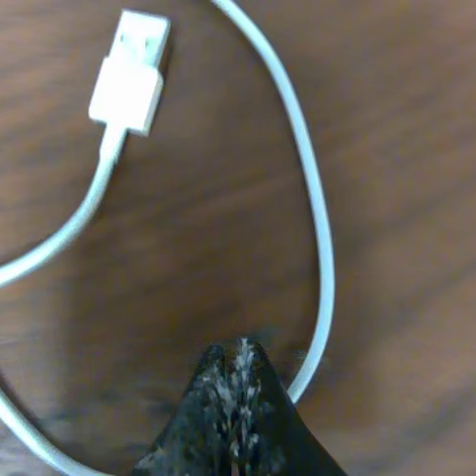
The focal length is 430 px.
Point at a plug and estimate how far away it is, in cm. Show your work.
Location: (128, 86)
Edge pixels: (103, 61), (162, 80)
Size in the image = sqrt((162 - 103)^2 + (80 - 61)^2) = 62 px
True size ≈ 1.4 cm
Depth = focal length * true size / size in the image = 430 * 1.4 / 62 = 9.7 cm
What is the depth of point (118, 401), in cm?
9.7
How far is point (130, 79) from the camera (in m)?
0.097
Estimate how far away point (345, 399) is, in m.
0.098
